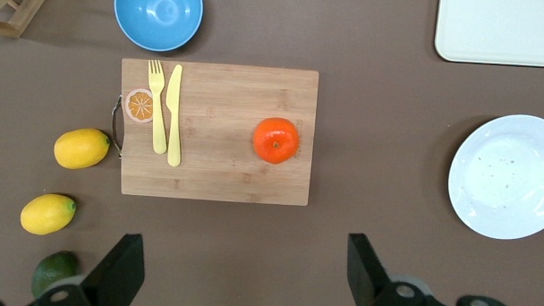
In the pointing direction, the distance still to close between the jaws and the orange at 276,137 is 15 inches.
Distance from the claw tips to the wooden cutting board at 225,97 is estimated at 17 inches.
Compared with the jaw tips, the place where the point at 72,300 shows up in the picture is lower.
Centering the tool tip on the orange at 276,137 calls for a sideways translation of 1 inch to the right.
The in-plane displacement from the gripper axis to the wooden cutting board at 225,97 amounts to 3 inches left and 2 inches up.
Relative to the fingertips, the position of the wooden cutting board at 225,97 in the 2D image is higher.
